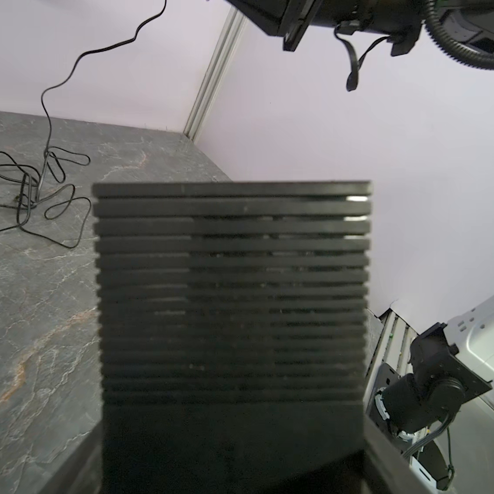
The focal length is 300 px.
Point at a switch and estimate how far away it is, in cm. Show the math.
Pixel: (229, 294)
Edge pixels: (100, 354), (364, 352)
Size in the image = √((364 - 100)² + (354 - 352)²) = 264 px
True size ≈ 6.1 cm
Distance from the camera = focal length × true size / size in the image = 300 × 6.1 / 264 = 6.9 cm
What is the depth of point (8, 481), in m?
0.21
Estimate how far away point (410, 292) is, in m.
0.70
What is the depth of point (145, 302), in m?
0.07
